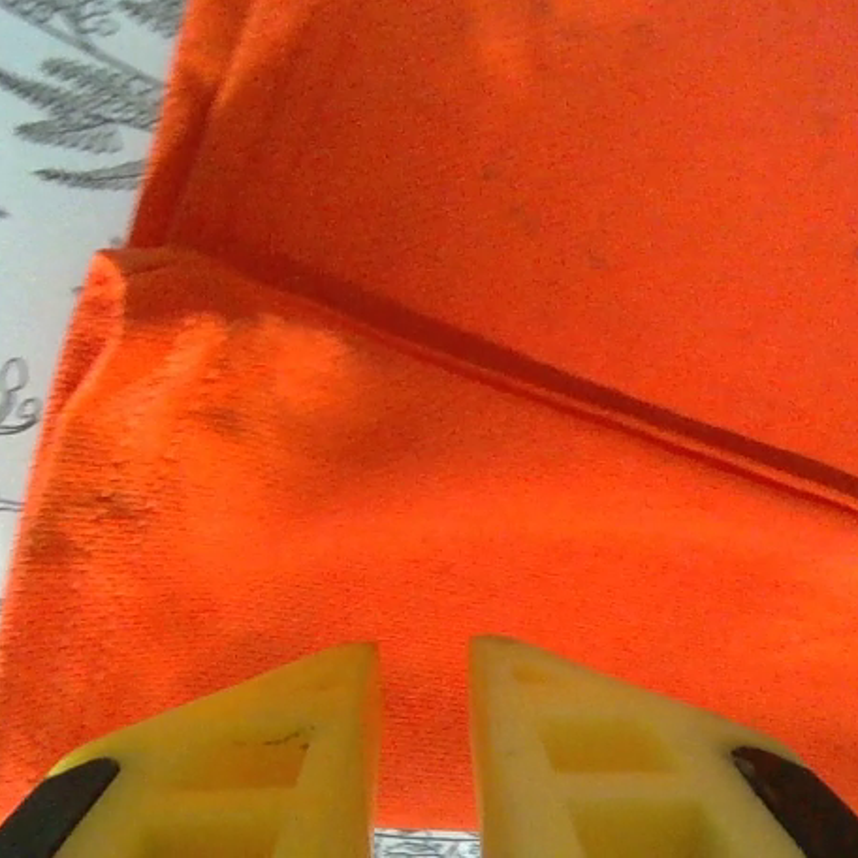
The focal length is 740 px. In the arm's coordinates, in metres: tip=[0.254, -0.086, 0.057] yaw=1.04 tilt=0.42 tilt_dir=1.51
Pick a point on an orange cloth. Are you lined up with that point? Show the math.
Orange cloth: at (552, 301)
Going straight down, the gripper lands at: (335, 540)
Offset right in the image ≈ 0.043 m
Offset up in the image ≈ 0.041 m
Image right, in the arm's axes = (cos(yaw), sin(yaw)) = (cos(1.04), sin(1.04)) = (0.506, 0.862)
Image up, in the arm's axes = (-sin(yaw), cos(yaw)) = (-0.862, 0.506)
Move = offset right × image right + offset up × image up = 0.043 × (0.506, 0.862) + 0.041 × (-0.862, 0.506) = (-0.014, 0.058) m
New position = tip + move = (0.254, -0.086) + (-0.014, 0.058) = (0.240, -0.028) m
Length of the move = √((-0.014)² + 0.058²) = 0.060 m
Lined up (within 0.02 m)? 0.060 ≥ 0.02, so no
